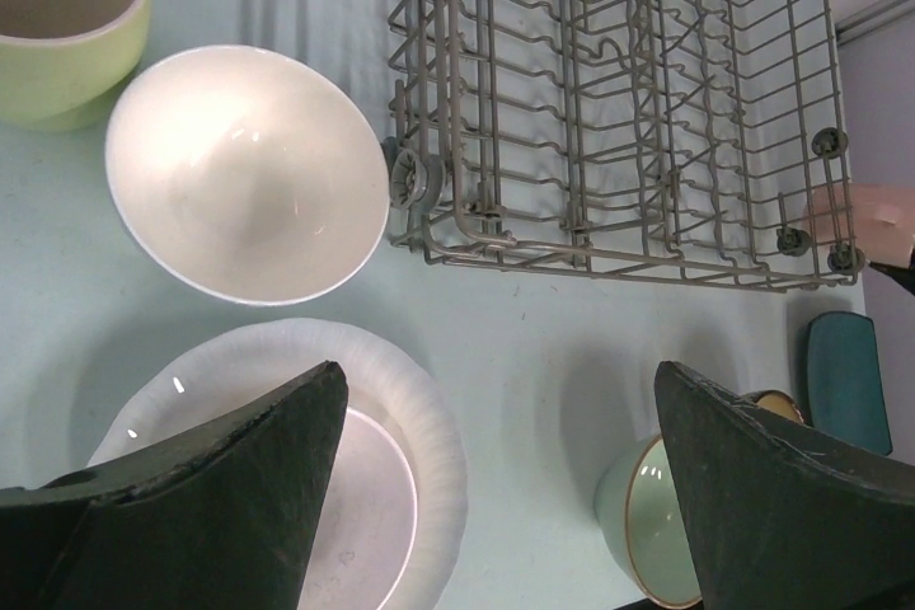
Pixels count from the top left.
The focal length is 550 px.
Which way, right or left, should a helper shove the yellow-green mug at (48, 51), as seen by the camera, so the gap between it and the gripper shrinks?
right
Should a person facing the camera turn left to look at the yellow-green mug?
no
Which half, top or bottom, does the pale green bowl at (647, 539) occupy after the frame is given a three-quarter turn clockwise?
top
